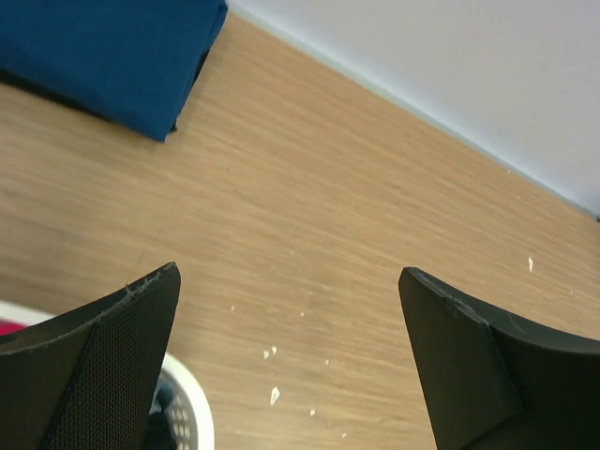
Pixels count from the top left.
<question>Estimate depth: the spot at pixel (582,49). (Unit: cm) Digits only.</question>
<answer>52.2</answer>
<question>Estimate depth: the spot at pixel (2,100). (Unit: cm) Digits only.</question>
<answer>34.3</answer>
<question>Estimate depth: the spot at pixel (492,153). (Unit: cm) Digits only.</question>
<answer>71.7</answer>
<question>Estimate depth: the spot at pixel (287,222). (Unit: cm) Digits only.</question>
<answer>44.6</answer>
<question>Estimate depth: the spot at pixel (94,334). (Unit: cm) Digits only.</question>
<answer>8.3</answer>
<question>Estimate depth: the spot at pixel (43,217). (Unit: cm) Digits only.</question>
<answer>32.7</answer>
